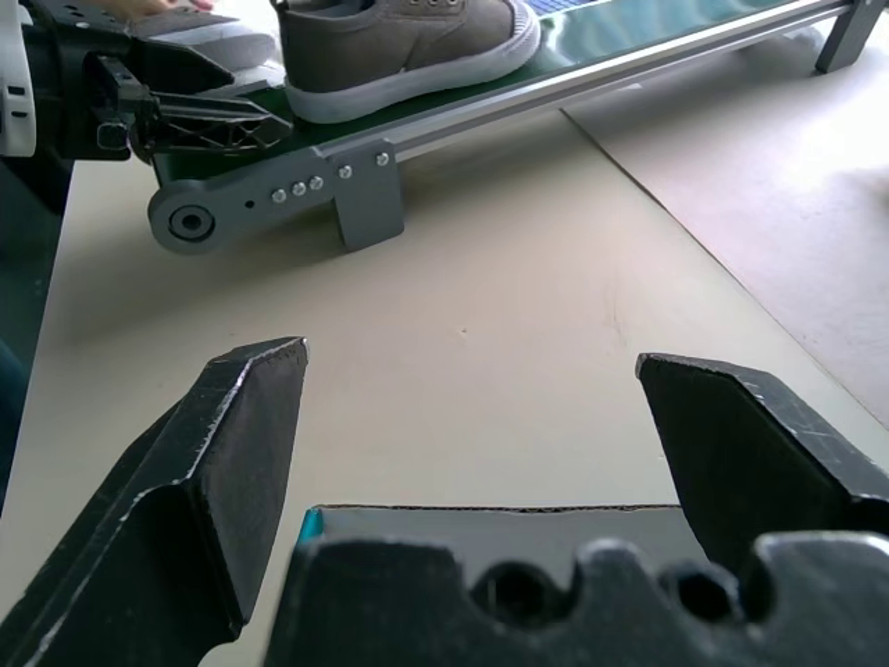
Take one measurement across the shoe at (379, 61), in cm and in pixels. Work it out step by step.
Actual span ≈ 12.9 cm
Edges: (285, 61), (525, 61)
Span in pixels = 525 - 285 = 240 px
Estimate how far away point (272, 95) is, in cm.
30.3
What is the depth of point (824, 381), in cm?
26.4
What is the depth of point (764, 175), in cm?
38.2
